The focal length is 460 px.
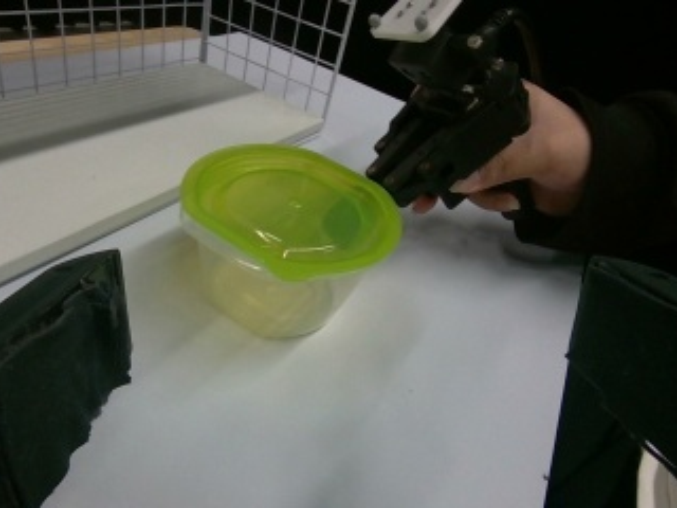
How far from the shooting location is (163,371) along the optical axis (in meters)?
0.197

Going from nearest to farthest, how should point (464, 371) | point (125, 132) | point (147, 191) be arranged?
1. point (464, 371)
2. point (147, 191)
3. point (125, 132)

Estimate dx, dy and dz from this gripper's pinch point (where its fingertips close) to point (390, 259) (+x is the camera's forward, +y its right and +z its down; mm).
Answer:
(196, 32, -4)

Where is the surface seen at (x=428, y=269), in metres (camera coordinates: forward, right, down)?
(0.312, 0.059, 0.011)

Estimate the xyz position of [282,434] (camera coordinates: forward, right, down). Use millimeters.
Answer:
(190, -24, 75)

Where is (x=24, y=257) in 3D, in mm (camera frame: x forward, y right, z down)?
(208, -150, 2)

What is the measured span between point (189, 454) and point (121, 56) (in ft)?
1.430

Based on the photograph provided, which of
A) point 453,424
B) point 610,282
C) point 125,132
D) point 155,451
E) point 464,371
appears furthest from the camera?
point 125,132

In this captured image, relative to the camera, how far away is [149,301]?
8.82 inches

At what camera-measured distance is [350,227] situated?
241 millimetres

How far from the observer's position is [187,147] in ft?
1.065

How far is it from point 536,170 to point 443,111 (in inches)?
2.91

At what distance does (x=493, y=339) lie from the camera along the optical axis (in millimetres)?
274

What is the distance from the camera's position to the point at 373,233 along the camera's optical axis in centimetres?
22.6

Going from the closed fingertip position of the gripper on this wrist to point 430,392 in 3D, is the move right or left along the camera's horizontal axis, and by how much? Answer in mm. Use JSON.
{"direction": "right", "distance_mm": 43}

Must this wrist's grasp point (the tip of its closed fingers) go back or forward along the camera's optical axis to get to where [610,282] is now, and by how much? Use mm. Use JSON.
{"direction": "back", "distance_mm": 32}

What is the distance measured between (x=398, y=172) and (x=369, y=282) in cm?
6.8

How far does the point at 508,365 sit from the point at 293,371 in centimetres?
12.5

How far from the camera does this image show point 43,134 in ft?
0.946

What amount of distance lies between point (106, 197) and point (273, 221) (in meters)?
0.101

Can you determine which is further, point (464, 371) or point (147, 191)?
point (147, 191)

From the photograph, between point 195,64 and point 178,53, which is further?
point 178,53

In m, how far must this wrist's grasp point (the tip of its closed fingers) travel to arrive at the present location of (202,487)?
0.107

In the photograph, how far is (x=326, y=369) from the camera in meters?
0.223

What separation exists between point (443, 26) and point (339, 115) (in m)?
0.256

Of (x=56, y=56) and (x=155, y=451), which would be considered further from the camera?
(x=56, y=56)

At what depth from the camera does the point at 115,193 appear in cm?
26.2
